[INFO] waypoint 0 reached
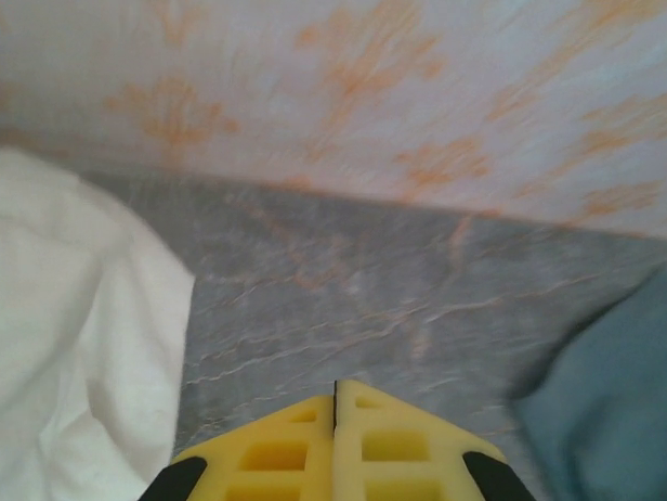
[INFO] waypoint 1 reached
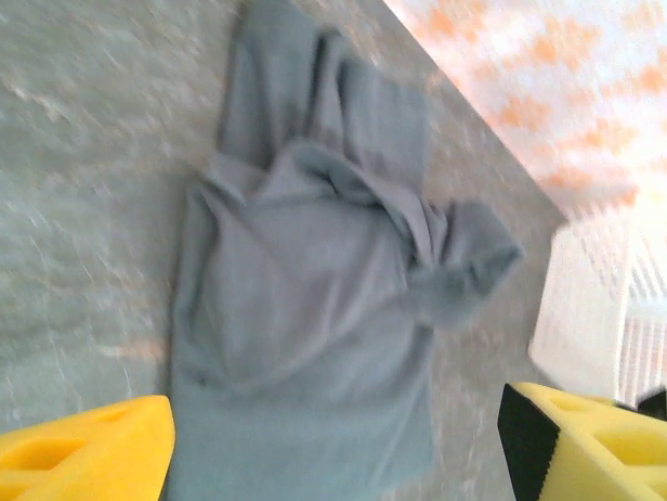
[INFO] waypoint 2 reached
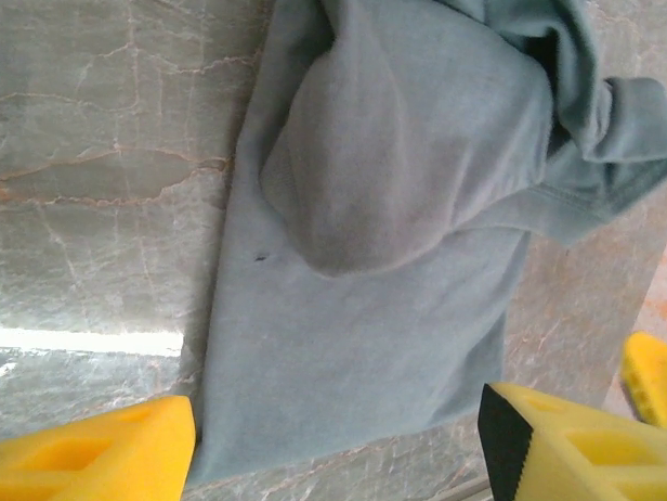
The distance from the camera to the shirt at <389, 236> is 0.134 m.
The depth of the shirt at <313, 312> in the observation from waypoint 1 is 0.230 m.
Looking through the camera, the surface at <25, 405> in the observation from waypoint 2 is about 0.136 m away.
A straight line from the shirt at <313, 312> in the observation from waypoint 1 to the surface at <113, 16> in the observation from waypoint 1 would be 0.181 m long.
